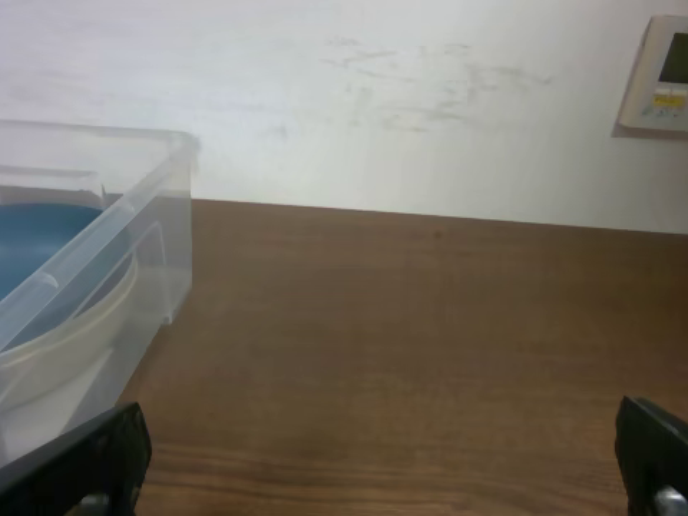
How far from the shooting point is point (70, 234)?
40.3 cm

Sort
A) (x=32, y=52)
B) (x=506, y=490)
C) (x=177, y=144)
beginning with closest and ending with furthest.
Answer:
(x=506, y=490) → (x=177, y=144) → (x=32, y=52)

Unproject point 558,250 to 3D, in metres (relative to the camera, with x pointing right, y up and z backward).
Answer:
(0.267, 0.010, -0.562)

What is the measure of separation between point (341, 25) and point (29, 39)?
358mm

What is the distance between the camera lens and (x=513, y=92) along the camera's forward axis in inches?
21.57

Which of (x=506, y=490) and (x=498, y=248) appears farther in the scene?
(x=498, y=248)

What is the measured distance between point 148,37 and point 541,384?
0.546m

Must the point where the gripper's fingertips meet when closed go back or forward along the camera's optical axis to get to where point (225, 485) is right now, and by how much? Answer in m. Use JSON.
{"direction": "forward", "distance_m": 0.180}

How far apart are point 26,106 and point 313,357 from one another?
49.7 centimetres

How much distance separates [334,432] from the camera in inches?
12.26

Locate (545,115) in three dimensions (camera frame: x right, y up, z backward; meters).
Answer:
(0.250, 0.177, -0.559)

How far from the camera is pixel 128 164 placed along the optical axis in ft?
1.349

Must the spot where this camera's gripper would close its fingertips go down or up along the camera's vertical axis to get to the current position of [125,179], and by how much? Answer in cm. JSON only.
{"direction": "up", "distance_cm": 10.3}

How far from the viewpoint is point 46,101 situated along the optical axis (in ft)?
1.907

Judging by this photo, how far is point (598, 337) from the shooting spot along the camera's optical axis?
1.352 ft

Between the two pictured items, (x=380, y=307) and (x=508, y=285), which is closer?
(x=380, y=307)

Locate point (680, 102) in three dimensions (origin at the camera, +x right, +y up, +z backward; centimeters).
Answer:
(40.5, 18.8, -53.1)

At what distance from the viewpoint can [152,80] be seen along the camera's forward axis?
56.3 cm

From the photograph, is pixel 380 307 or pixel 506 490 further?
pixel 380 307

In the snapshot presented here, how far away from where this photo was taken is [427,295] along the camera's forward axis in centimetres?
46.1

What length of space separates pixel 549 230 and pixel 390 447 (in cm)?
43.0

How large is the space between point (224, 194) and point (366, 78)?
24.0 cm

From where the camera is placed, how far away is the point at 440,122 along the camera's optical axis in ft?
1.868

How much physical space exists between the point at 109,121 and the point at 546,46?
1.751ft

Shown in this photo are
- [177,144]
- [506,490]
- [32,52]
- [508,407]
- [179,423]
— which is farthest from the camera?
[32,52]

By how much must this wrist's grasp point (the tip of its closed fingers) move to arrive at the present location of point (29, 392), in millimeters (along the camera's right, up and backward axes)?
(-139, -22, -110)

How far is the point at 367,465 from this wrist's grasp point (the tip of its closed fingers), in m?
0.216
